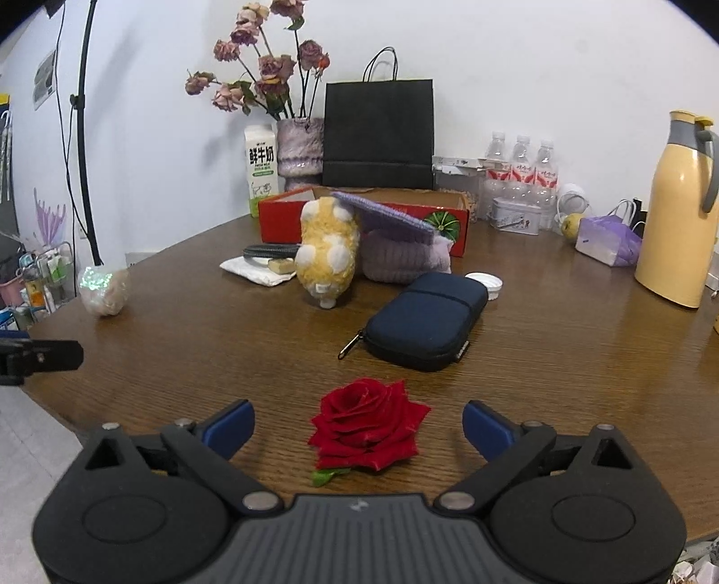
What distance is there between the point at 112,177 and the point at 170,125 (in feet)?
1.408

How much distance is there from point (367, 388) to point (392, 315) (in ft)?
0.345

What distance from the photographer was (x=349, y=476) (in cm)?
15.6

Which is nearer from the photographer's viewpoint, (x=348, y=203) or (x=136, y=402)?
(x=136, y=402)

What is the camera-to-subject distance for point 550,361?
24.1 cm

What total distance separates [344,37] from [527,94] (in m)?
0.495

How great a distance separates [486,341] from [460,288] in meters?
0.056

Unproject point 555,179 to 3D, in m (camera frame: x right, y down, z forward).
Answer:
(0.468, -0.348, 0.649)

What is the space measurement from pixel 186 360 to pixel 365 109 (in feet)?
2.201

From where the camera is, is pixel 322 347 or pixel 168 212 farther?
pixel 168 212

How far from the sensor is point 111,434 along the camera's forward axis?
0.222 feet

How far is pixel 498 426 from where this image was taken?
103 mm

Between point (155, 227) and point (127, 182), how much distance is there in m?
0.254

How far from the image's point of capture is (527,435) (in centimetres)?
7.9

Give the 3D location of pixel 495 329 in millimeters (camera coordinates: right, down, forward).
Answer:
(122, 4, 287)

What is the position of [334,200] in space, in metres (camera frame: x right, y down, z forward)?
(-0.026, -0.118, 0.304)

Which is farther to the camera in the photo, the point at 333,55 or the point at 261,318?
the point at 333,55

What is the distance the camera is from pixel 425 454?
169 mm

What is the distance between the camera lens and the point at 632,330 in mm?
282

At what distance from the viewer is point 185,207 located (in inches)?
39.75

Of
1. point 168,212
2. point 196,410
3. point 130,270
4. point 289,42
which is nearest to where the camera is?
point 196,410

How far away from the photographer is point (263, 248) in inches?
15.58

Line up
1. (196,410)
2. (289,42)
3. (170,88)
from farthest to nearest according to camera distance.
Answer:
(170,88), (289,42), (196,410)
